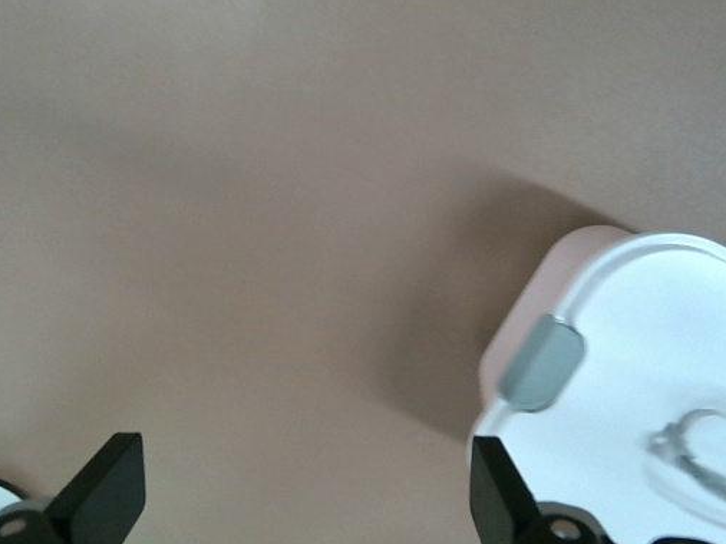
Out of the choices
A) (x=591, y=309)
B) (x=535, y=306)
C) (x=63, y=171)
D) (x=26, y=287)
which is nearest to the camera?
(x=591, y=309)

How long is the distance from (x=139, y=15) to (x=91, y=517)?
45.4 centimetres

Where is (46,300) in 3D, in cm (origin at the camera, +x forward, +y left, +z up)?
(54.5, 31.8, -2.9)

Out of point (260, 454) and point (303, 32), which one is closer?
point (303, 32)

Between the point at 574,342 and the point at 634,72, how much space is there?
245 mm

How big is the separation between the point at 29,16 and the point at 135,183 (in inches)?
6.56

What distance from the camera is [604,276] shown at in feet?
1.138

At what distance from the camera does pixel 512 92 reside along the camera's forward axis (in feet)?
1.518

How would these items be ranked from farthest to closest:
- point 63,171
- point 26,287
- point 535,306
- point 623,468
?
point 26,287
point 63,171
point 535,306
point 623,468

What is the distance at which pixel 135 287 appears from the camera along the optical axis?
53.6 cm

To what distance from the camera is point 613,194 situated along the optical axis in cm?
48.4

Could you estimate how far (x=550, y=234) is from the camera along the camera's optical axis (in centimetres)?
49.8

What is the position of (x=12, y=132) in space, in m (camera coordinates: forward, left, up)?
(0.495, 0.325, 0.129)

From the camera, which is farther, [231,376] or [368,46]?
[231,376]

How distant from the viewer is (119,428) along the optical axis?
587 mm

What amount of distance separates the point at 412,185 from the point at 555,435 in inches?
9.15

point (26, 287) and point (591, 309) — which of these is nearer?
point (591, 309)

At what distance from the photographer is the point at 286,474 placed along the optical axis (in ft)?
1.943

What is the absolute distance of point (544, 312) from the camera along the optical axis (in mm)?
406

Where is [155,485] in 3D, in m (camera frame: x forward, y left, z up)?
(0.607, 0.228, -0.235)

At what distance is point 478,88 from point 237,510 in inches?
19.63

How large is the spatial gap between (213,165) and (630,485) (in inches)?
16.37

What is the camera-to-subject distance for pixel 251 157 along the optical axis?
491 mm
